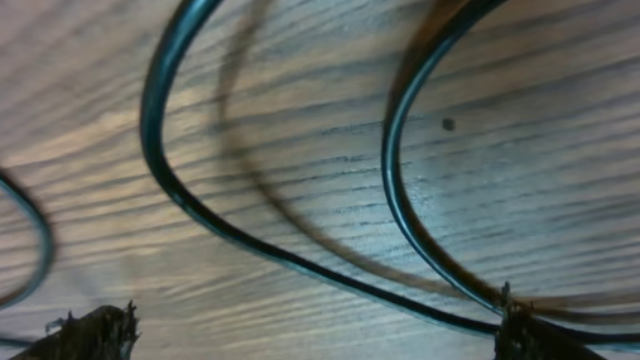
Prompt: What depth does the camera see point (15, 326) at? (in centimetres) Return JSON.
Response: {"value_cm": 21.2}

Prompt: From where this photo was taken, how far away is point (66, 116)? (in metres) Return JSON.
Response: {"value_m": 0.134}

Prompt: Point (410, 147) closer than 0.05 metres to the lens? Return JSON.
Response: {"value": false}

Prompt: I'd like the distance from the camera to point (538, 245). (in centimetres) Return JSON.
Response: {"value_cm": 12.6}

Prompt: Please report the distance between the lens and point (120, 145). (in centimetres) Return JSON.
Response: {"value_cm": 13.6}

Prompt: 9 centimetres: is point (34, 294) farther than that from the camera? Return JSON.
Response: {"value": true}

